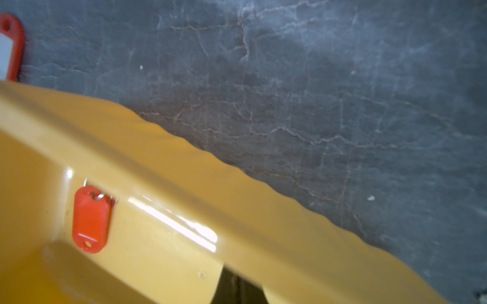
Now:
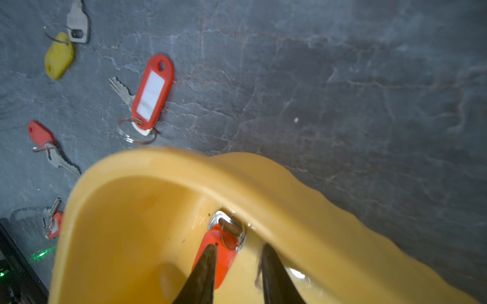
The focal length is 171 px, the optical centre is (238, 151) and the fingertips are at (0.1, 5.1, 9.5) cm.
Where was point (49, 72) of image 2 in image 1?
out of view
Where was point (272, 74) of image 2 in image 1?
[113, 26]
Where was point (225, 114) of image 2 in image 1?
[81, 71]
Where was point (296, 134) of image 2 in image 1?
[144, 81]
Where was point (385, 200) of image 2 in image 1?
[216, 127]
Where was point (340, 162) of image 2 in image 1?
[180, 100]
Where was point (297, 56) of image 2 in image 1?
[129, 7]
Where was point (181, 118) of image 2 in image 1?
[41, 82]
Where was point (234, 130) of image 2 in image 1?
[93, 85]
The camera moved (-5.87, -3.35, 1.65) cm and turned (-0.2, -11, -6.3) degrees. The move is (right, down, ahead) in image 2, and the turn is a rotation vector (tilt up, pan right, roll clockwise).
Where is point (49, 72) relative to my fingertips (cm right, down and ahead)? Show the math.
In image 1: out of view, so can't triangulate
Depth by eye: about 15.7 cm
Right of the camera: about -17.5 cm
Down from the camera: about -6.8 cm
From the fingertips = (right, down, depth) - fingertips = (-17.5, -6.8, 15.7) - (0.1, 5.1, 9.5) = (-17.6, -11.9, 6.2) cm
Would the fingertips close on that exact spot? no
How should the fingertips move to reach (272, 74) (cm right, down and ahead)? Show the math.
In image 1: (113, 26)
Lens distortion: small
Without the rotation = (113, 26) rotated by (0.2, 11, 6.3) degrees = (170, 28)
Parallax in x = 170 - 272 = -102 px
Pixels from centre = 170 - 238 = -68 px
Depth = (focal length * move right - pixels from centre * move ahead) / parallax = (171 * (-5.87) - (-68) * 1.65) / (-102) = (-1003.77 - (-112.2)) / (-102) = -891.57 / (-102) = 8.7 cm
Right of the camera: about 1.7 cm
Down from the camera: about -3.7 cm
From the fingertips = (right, down, depth) - fingertips = (1.7, -3.7, 8.7) - (0.1, 5.1, 9.5) = (1.6, -8.8, -0.8) cm
Would the fingertips close on that exact spot? no
